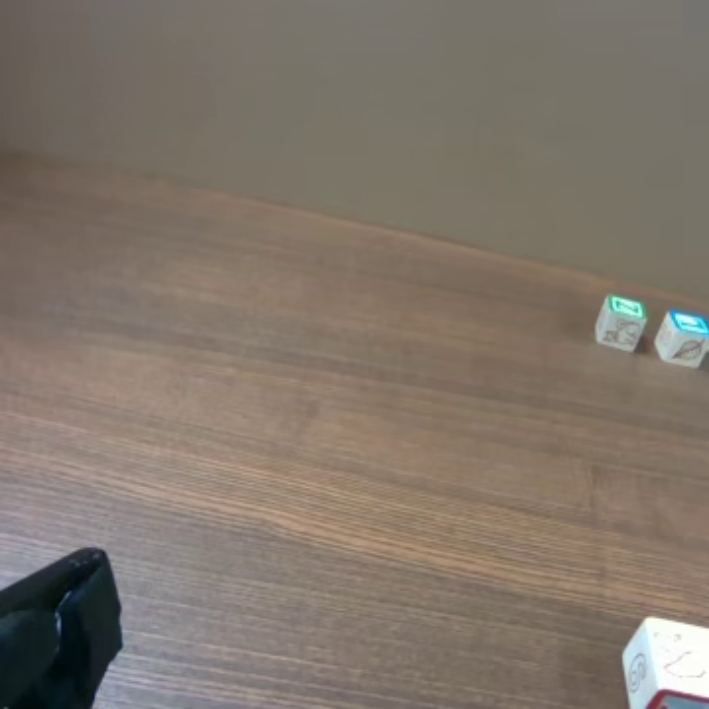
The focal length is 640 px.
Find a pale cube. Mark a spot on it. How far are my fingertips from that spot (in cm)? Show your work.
Where the fingertips would meet: pixel (428, 583), depth ≈ 9.5 cm
Pale cube: pixel (682, 337), depth ≈ 48.8 cm
Ahead = object depth − fingertip depth = 48.8 − 9.5 = 39.3 cm
Right of the fingertips ≈ 19.0 cm
Down from the fingertips ≈ -4.8 cm
Distance = √(ahead² + right² + down²) = √(39.3² + 19.0² + (-4.8)²) = 43.9 cm
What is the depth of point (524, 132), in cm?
55.9
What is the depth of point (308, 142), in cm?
58.6
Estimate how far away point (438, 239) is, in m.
0.618
